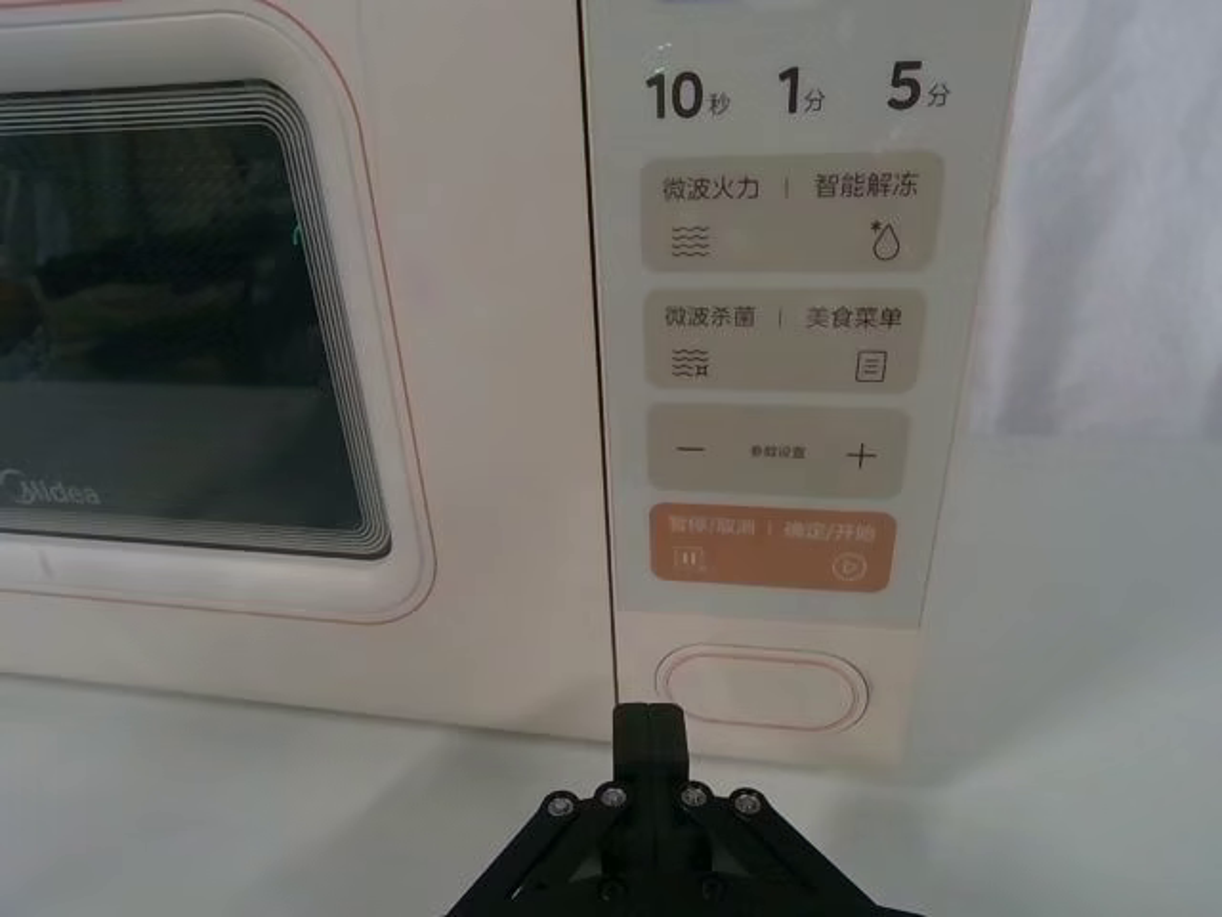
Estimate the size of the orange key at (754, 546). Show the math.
True size ≈ 5.9 cm
Edge pixels: (650, 542), (892, 553)
Size in the image = √((892 - 650)² + (553 - 542)²) = 242 px
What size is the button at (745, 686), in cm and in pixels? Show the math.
True size ≈ 5.7 cm
Edge pixels: (656, 680), (868, 695)
Size in the image = √((868 - 656)² + (695 - 680)²) = 213 px
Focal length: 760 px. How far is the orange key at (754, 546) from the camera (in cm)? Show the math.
Depth = focal length · true size / size in the image = 760 · 5.9 / 242 = 18.5 cm
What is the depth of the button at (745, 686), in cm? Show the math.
Depth = focal length · true size / size in the image = 760 · 5.7 / 213 = 20.3 cm
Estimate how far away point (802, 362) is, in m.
0.163
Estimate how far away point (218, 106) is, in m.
0.165
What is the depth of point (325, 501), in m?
0.212
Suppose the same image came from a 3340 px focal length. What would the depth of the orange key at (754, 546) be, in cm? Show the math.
Depth = focal length · true size / size in the image = 3340 · 5.9 / 242 = 81.4 cm
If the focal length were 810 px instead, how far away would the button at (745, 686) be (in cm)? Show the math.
Depth = focal length · true size / size in the image = 810 · 5.7 / 213 = 21.7 cm
